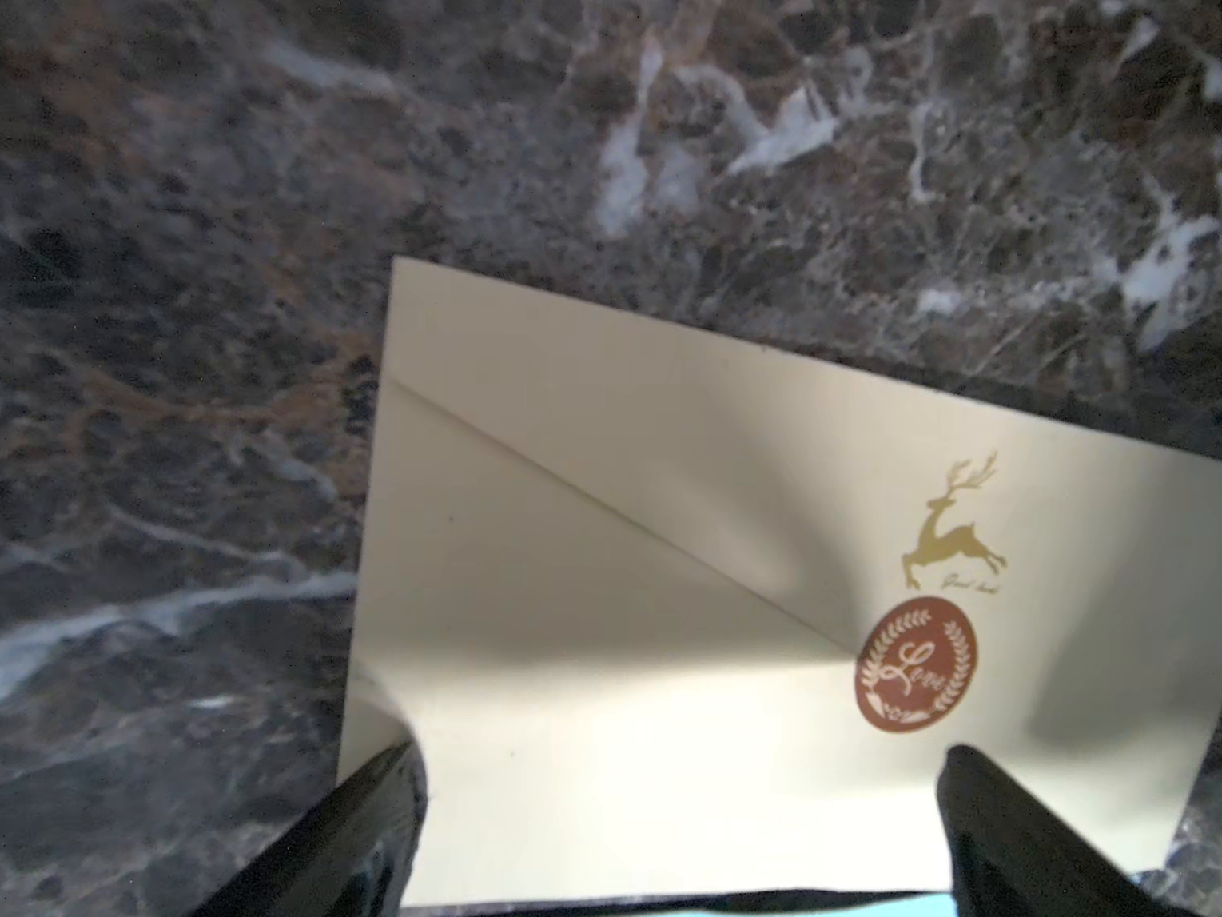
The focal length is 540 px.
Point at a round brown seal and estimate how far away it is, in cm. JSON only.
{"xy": [914, 665], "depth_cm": 11.8}
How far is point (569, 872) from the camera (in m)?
0.108
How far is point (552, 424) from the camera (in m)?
0.089
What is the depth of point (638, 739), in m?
0.105
